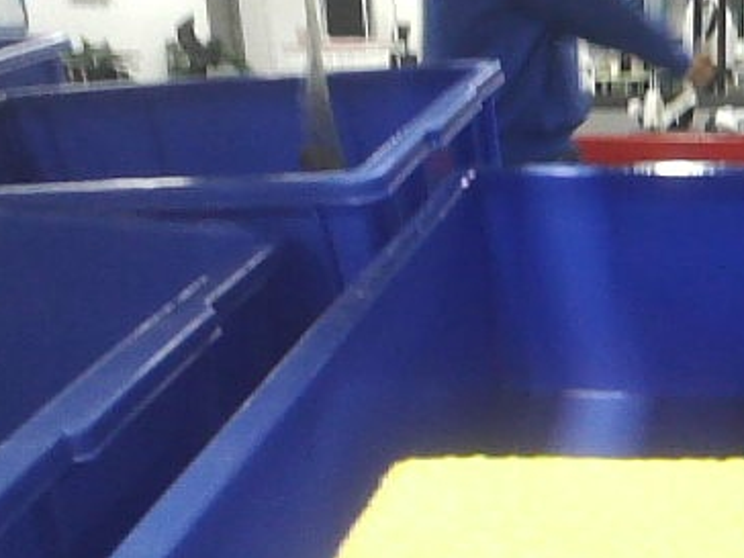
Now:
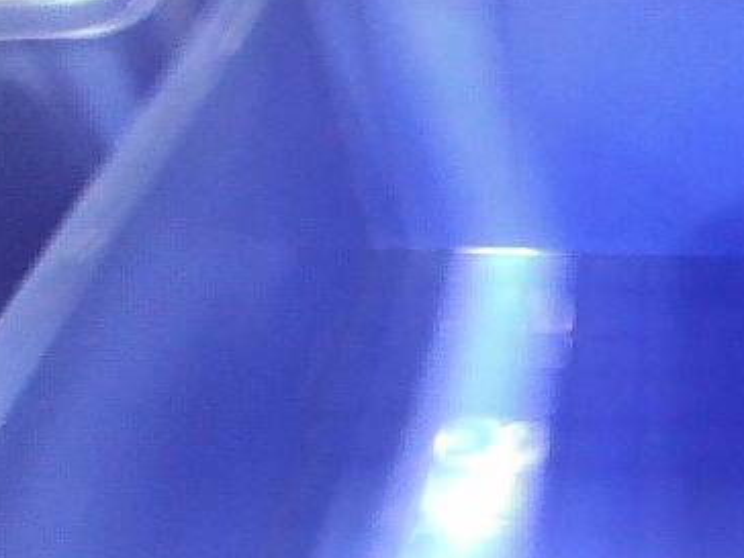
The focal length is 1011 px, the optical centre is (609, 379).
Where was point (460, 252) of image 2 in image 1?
[567, 391]
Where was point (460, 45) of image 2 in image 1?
[581, 239]
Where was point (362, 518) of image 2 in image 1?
hidden
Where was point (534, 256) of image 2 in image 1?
[621, 397]
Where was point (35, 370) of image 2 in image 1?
[335, 361]
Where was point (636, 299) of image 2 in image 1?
[703, 427]
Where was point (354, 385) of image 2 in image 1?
hidden
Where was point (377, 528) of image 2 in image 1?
out of view
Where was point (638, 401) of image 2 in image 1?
hidden
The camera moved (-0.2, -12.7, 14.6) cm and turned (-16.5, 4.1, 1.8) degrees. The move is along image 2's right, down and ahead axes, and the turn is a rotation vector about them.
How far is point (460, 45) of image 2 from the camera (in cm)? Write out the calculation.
Same point in image 1: (581, 239)
Lens distortion: small
Without the rotation = (581, 239) rotated by (16.5, -4.1, -1.8) degrees = (492, -79)
Disparity in y = -79 - 45 = -124 px
Pixels from centre = -79 - 379 = -458 px
Depth = (focal length * move down - pixels from centre * move ahead) / disparity = (1011 * (-12.7) - (-458) * 14.6) / (-124) = (-12839.7 - (-6686.8)) / (-124) = -6152.9 / (-124) = 49.6 cm
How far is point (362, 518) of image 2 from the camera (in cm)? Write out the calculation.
Same point in image 1: hidden, so can't triangulate
Depth by eye ~ 43.6 cm
